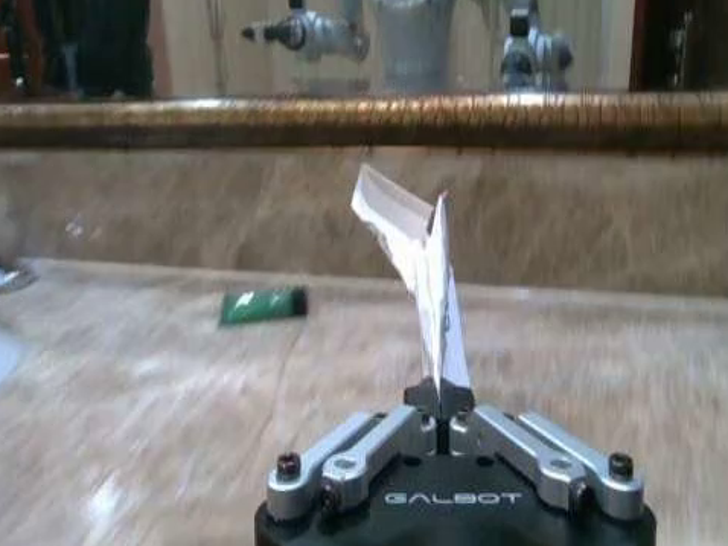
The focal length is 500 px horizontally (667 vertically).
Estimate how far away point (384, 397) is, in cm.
45.0
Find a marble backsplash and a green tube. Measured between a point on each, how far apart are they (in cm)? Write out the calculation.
Marble backsplash: at (727, 228), depth: about 53.7 cm
Green tube: at (256, 305), depth: about 57.0 cm
Difference in the image plane: about 52.9 cm
Depth difference = 57.0 - 53.7 = 3.3 cm
Straight-line distance = sqrt(difference in the image plane^2 + depth difference^2) = sqrt(52.9^2 + 3.3^2) = 53.0 cm
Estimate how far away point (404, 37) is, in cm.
135.6
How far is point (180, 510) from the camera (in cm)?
35.4
